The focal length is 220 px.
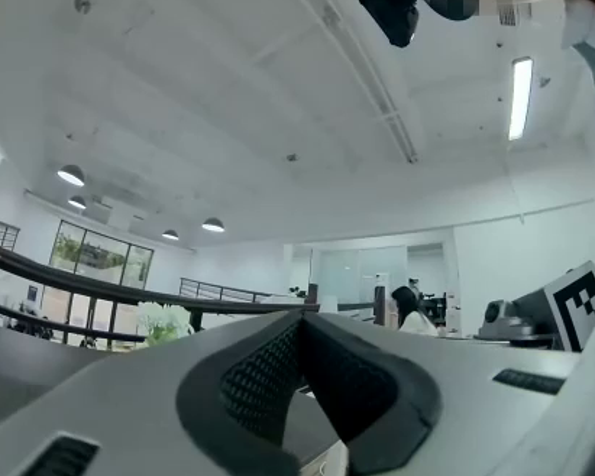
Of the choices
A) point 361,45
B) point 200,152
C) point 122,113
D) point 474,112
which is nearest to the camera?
point 361,45

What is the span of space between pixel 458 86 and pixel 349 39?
62.48 inches

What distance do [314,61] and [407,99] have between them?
4.345 feet

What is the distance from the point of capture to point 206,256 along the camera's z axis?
695.9 cm

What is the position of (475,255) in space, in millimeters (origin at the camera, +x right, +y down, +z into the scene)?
(2816, 378, 2925)

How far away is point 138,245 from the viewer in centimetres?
663.8

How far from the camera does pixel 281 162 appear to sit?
14.802ft

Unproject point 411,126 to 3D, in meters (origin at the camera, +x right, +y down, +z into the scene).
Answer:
(1.713, -1.617, 2.727)

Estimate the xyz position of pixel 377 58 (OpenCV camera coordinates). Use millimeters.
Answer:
(862, -1915, 1781)

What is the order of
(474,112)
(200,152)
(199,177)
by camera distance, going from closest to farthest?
1. (474,112)
2. (200,152)
3. (199,177)

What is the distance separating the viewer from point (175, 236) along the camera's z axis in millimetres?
6611

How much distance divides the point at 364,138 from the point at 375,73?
1.574m

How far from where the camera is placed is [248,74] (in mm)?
2408

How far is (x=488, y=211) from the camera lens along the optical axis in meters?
2.747

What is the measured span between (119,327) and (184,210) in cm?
493.4

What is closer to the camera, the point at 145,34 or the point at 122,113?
the point at 145,34

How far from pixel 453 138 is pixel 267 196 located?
174.57 inches

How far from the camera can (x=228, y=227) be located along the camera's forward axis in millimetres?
6382

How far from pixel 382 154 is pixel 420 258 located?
3.095 m

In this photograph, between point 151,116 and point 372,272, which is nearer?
point 151,116

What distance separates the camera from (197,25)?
1.700 meters

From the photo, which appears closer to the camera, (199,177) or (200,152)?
(200,152)

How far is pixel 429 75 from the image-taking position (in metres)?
1.966
